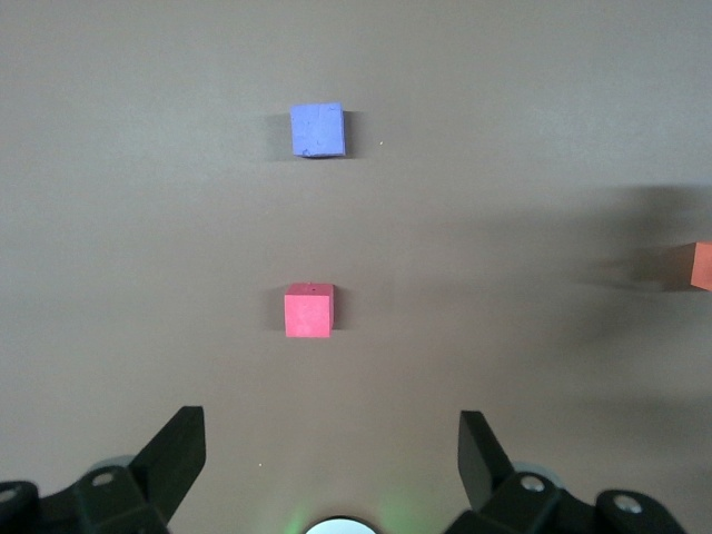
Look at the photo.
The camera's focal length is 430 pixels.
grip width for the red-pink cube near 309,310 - 7 cm
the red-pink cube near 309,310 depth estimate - 57 cm
